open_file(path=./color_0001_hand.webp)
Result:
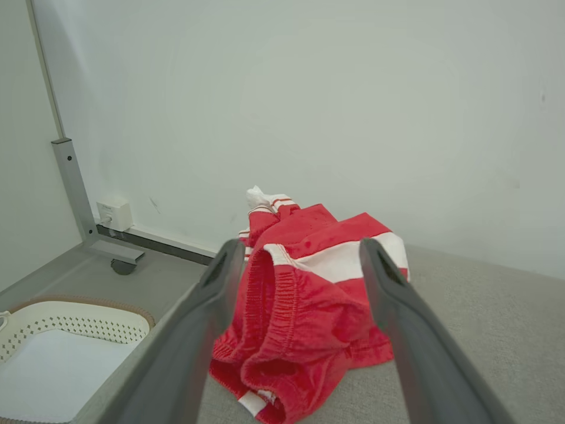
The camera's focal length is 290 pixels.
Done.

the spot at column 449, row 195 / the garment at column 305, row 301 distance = 20 in
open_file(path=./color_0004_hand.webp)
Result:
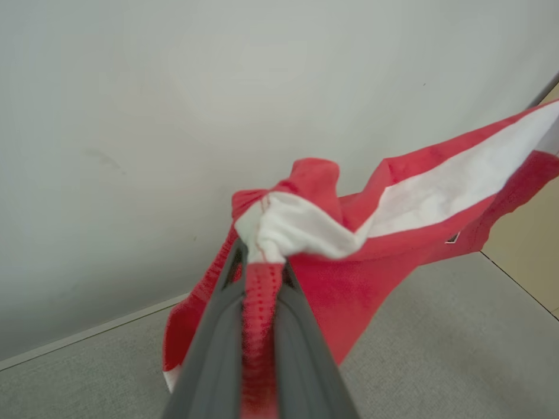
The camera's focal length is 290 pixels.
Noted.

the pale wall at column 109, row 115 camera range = 9 in
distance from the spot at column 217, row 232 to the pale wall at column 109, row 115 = 9 in
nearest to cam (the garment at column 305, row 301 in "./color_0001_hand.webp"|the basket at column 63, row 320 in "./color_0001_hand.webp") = the garment
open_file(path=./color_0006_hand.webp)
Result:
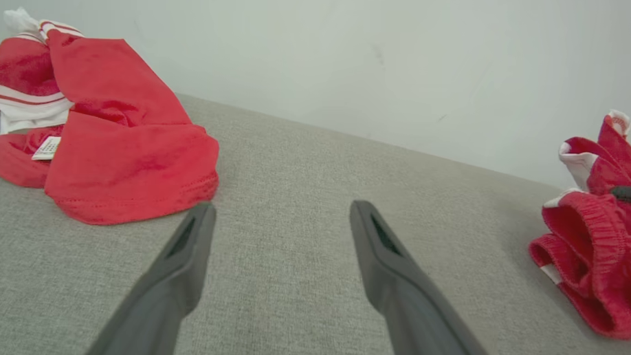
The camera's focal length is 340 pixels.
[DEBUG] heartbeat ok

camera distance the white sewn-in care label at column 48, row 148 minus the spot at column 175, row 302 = 5 in
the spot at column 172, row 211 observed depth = 9 in
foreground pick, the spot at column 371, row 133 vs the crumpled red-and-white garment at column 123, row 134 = the crumpled red-and-white garment at column 123, row 134
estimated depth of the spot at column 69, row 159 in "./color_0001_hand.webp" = 29 in
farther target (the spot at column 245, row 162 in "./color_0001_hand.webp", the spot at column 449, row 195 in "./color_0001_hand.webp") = the spot at column 245, row 162 in "./color_0001_hand.webp"
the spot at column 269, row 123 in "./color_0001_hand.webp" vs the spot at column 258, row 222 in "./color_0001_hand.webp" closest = the spot at column 258, row 222 in "./color_0001_hand.webp"
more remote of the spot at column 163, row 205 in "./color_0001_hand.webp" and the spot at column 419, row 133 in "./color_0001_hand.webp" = the spot at column 163, row 205 in "./color_0001_hand.webp"
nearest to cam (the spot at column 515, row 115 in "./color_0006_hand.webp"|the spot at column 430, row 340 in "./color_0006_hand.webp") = the spot at column 430, row 340 in "./color_0006_hand.webp"
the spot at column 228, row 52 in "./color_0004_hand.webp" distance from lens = 9 in
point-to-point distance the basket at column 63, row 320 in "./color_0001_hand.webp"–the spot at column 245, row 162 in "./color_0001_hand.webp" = 20 in
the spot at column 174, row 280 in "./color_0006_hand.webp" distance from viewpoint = 3 in
